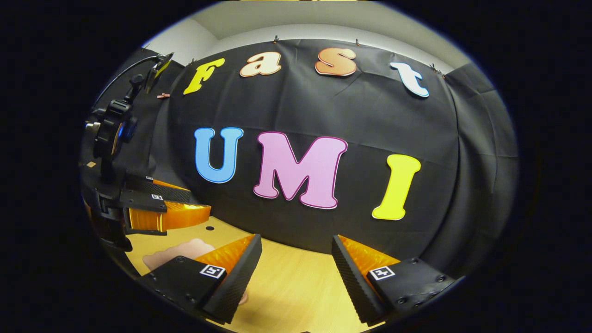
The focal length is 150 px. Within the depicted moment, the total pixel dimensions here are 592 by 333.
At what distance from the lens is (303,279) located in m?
0.447

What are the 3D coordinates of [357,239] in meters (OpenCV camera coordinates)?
(0.270, 0.351, 0.552)

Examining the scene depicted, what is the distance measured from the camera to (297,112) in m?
0.577

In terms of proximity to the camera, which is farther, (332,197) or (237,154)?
(237,154)

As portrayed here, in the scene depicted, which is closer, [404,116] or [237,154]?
[404,116]

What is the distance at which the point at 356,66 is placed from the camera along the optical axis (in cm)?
50.2

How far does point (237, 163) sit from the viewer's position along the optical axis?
664mm

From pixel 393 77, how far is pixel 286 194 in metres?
0.818

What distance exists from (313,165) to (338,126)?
201mm

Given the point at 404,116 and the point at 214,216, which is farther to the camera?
the point at 214,216

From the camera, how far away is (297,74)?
56.7 cm

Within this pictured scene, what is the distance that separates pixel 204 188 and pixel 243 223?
0.331 meters

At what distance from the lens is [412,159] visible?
0.463m

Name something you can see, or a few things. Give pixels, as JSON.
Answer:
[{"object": "stand", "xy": [111, 132]}]

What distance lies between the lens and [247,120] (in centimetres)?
63.5

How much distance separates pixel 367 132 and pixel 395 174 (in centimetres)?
21.6

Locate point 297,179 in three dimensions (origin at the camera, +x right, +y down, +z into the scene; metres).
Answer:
(0.002, 0.043, 0.591)

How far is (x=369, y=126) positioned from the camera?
1.667 feet
